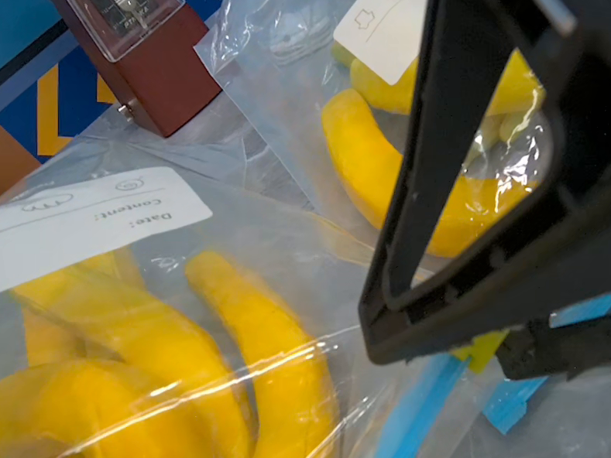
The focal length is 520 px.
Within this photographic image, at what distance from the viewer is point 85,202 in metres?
0.192

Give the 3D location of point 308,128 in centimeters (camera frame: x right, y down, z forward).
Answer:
(0.5, -5.4, 31.9)

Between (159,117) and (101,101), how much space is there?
0.652 ft

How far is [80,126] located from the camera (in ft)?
2.117

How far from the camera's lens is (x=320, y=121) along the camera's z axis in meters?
0.316

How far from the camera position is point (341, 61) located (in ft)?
0.989

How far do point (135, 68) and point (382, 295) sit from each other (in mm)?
399

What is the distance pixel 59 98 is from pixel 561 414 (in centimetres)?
60.4

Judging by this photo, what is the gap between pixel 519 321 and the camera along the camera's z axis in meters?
0.082

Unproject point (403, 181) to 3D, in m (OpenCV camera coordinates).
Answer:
(0.022, -0.009, 0.114)

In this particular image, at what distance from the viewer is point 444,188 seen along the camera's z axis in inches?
4.37

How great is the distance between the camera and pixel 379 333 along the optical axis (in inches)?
4.78

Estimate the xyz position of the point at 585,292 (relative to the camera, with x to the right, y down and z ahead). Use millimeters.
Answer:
(40, 8, 69)

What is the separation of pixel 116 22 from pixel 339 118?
0.247 meters

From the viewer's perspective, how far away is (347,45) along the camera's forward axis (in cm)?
27.7

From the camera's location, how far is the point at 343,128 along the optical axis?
0.971 ft
